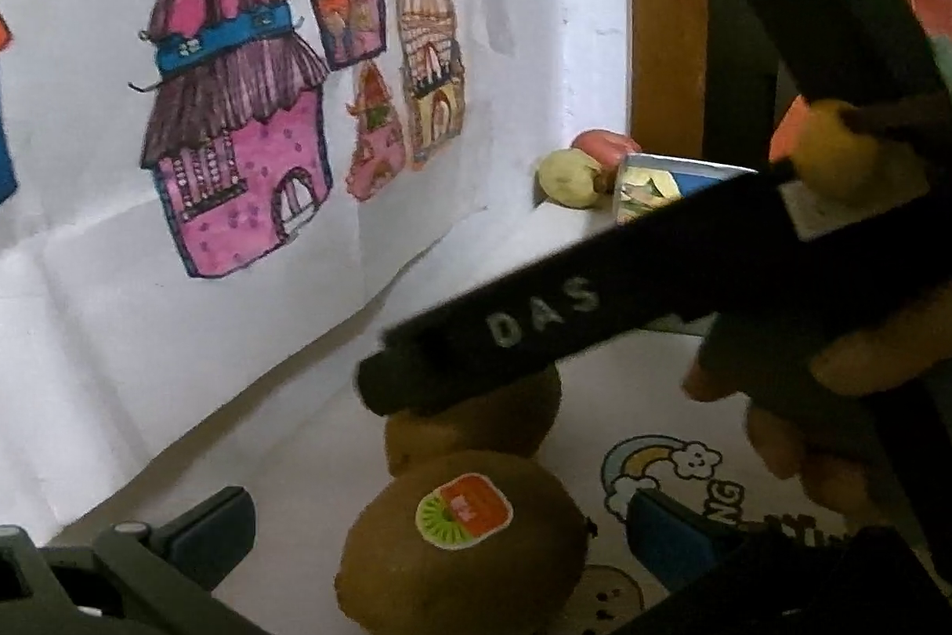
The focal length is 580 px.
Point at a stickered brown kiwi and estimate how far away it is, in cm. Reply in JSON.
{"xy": [472, 549], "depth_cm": 12.3}
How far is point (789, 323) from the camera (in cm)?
11.1
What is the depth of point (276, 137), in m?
0.18
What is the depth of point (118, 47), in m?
0.12
